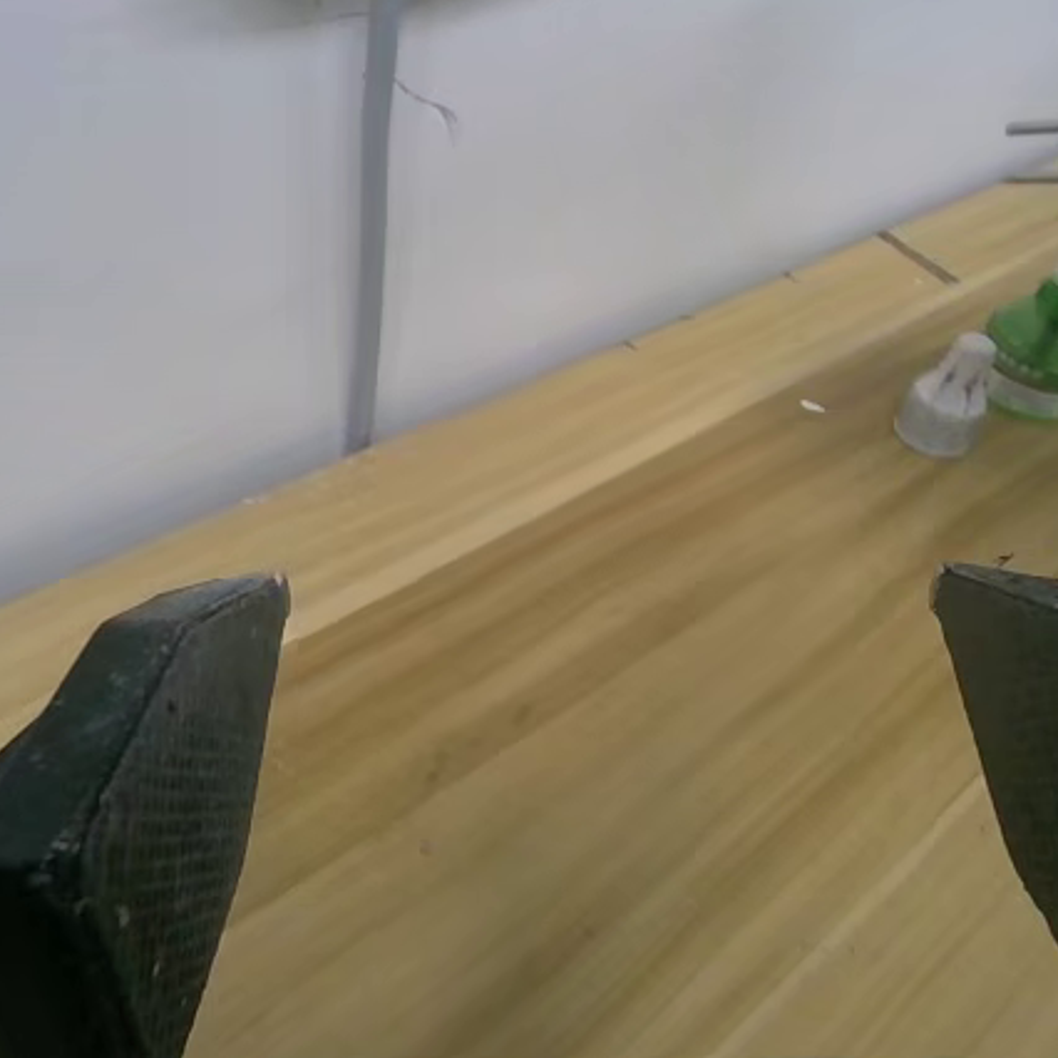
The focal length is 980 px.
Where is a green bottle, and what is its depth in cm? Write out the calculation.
Location: (1051, 339)
Edges: (1045, 421), (1051, 277)
Span in the image = √((1051 − 1045)² + (421 − 277)²) = 144 px
Physical span ≈ 5.0 cm
Distance = focal length × physical span ÷ span in the image = 980 × 5.0 ÷ 144 = 34.0 cm
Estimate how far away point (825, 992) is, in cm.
19.6
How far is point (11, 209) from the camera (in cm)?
20.6
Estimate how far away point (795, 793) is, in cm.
22.7
